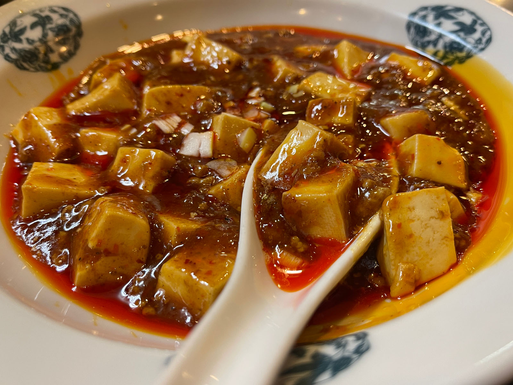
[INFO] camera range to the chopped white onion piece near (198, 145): 13.6 cm
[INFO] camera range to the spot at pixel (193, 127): 14.3 cm
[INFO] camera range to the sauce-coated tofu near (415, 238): 10.7 cm
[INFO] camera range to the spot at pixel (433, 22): 17.7 cm
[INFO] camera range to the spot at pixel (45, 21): 17.2 cm
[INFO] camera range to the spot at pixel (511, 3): 19.1 cm
